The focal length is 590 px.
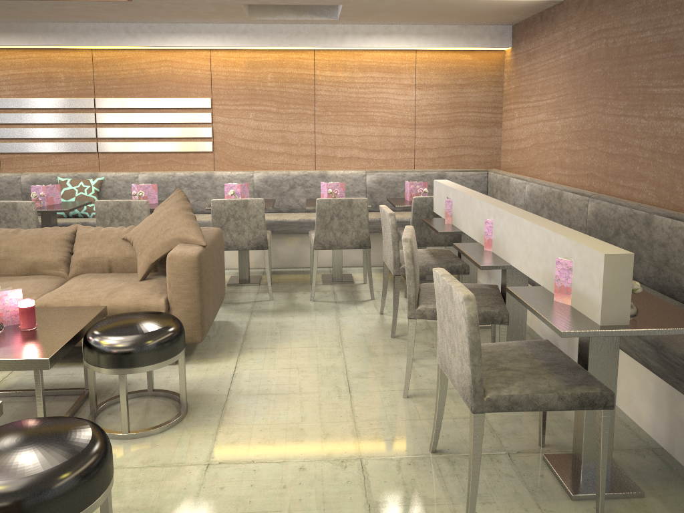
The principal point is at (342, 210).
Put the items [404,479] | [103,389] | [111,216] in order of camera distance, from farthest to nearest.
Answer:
[111,216]
[103,389]
[404,479]

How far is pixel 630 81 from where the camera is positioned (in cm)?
347

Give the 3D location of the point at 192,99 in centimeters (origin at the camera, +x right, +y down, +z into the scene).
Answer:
(-140, -104, 552)

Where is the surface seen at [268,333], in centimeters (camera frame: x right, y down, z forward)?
(-46, 77, 367)

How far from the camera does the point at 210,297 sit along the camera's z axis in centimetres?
331

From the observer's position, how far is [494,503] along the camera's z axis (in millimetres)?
2017

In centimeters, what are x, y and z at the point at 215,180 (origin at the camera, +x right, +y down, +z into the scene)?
(-118, -27, 548)

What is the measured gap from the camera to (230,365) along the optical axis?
3.19 m

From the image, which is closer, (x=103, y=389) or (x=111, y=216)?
(x=103, y=389)

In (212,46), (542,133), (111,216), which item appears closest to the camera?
(111,216)

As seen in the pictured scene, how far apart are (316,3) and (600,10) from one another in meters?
1.96

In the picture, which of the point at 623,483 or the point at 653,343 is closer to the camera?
the point at 623,483

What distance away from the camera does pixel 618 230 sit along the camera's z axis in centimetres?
328

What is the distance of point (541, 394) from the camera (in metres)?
1.87

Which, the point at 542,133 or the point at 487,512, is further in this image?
the point at 542,133

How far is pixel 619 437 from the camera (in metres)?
2.44

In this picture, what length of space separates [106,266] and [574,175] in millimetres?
3188

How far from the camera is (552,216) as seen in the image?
4.17 metres

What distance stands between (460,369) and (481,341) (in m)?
1.65

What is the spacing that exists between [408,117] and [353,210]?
177 centimetres

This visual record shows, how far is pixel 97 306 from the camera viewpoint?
9.39 feet

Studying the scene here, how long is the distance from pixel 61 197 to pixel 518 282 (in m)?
4.16

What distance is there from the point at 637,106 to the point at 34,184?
4941 mm
